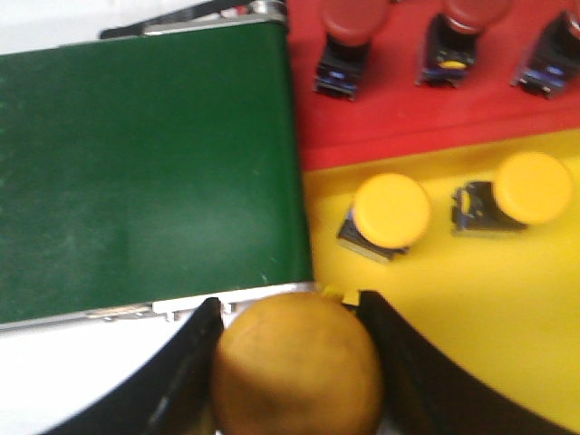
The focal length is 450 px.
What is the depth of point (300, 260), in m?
0.221
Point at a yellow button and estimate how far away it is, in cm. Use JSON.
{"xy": [391, 207], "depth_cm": 21.6}
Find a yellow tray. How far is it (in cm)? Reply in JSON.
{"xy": [496, 303], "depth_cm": 28.0}
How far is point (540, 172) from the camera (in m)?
0.220
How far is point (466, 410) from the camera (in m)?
0.065
